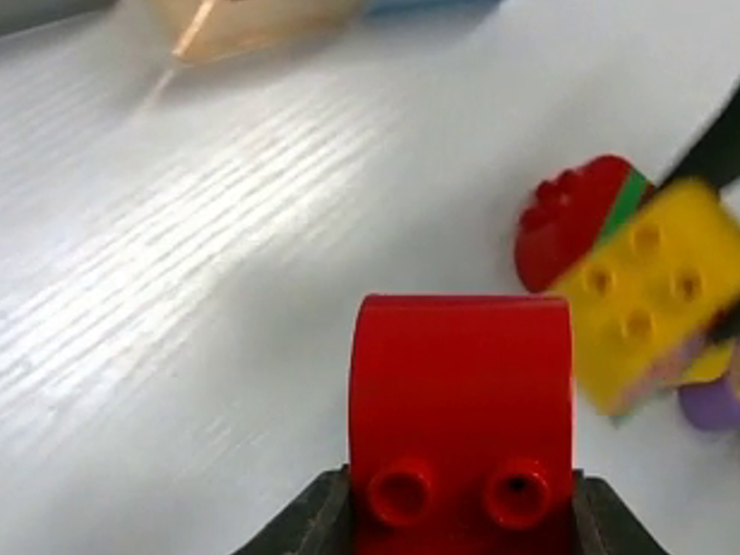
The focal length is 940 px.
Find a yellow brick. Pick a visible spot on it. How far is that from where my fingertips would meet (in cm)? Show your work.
Where the fingertips would meet: pixel (466, 495), depth ≈ 14.9 cm
Yellow brick: pixel (652, 287), depth ≈ 23.9 cm
Ahead = object depth − fingertip depth = 23.9 − 14.9 = 9.0 cm
Right of the fingertips ≈ 4.3 cm
Down from the fingertips ≈ -4.2 cm
Distance = √(ahead² + right² + down²) = √(9.0² + 4.3² + (-4.2)²) = 10.8 cm
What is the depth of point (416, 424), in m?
0.134
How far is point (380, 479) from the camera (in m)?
0.132
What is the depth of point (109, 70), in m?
0.321
